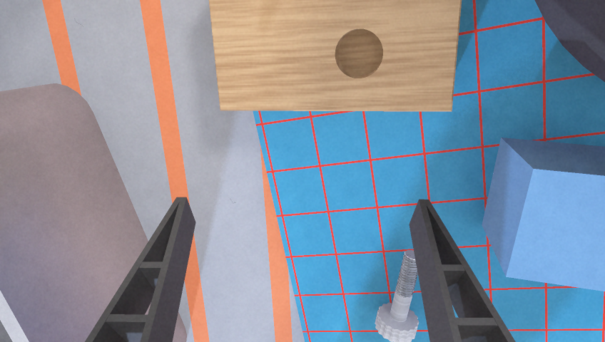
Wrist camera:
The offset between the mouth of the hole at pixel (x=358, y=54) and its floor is 0.009 m.
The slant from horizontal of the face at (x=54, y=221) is 90°.
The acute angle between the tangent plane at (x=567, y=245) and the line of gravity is 90°.
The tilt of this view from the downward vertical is 23°.
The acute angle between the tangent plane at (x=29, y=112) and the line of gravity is 0°.
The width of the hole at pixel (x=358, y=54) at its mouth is 0.016 m.
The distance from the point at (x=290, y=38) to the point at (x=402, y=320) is 0.133 m.
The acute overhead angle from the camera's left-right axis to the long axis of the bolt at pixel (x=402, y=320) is 83°.
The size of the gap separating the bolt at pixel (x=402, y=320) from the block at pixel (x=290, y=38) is 0.066 m.
